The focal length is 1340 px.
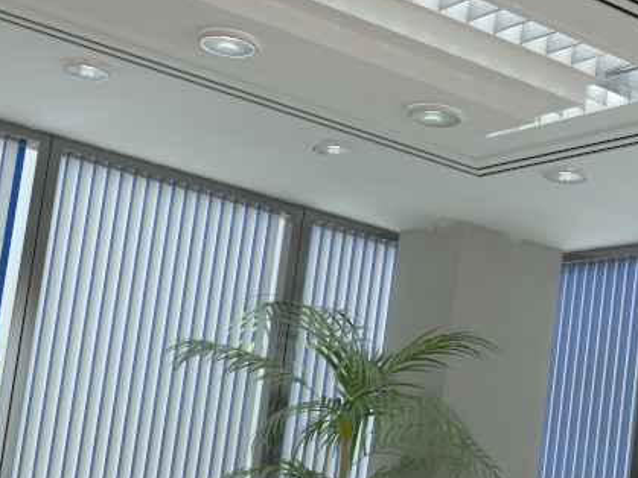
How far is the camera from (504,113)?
206 inches

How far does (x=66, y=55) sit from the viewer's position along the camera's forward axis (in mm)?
5814

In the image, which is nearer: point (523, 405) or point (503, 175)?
point (503, 175)

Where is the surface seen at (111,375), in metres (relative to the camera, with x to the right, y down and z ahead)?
(-1.13, 0.74, 7.27)

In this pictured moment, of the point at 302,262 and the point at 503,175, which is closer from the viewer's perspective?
the point at 503,175

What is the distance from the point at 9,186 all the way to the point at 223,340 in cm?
151

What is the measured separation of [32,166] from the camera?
278 inches

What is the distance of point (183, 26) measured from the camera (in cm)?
475

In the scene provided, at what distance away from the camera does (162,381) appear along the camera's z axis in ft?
24.4

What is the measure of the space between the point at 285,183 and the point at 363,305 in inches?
45.5

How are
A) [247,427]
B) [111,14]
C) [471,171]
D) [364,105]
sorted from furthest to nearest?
[247,427] → [471,171] → [364,105] → [111,14]

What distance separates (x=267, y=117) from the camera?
6.33 m

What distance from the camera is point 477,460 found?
7.23m

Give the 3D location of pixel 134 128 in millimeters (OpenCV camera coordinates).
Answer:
(-926, -549, 6798)

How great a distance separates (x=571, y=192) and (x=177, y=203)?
2193 mm

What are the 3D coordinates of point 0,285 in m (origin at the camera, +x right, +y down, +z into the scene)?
(-1.67, 0.24, 7.01)

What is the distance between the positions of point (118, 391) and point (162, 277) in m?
0.70

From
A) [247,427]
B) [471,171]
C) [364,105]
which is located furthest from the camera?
[247,427]

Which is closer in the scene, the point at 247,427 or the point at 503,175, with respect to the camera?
the point at 503,175

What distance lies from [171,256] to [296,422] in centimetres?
128

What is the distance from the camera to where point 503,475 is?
7.79 meters

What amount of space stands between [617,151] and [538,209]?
127 centimetres

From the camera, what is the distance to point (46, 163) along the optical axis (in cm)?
707
